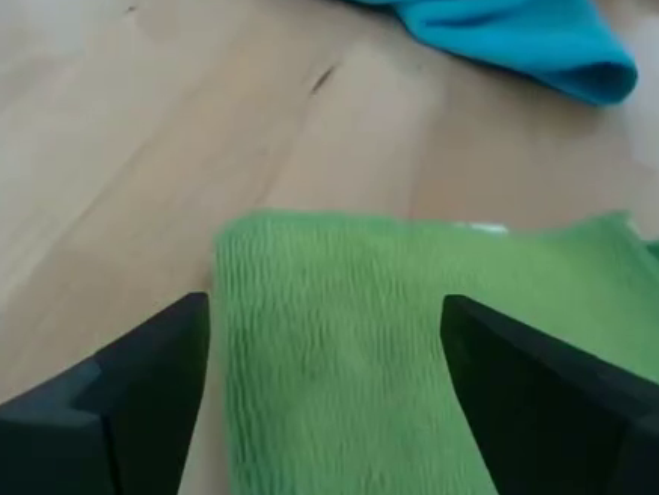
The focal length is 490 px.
point (113, 47) observed depth: 186mm
viewer distance to point (552, 209): 208mm
depth offset point (582, 282) relative to point (487, 400): 93mm
